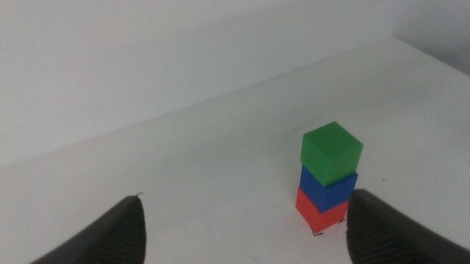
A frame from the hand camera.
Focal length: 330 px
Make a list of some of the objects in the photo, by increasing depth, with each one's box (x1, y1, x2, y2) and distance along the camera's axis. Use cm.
1. green cube: [300, 122, 363, 187], 38.0 cm
2. blue cube: [300, 166, 358, 213], 42.4 cm
3. red cube: [296, 188, 349, 233], 46.3 cm

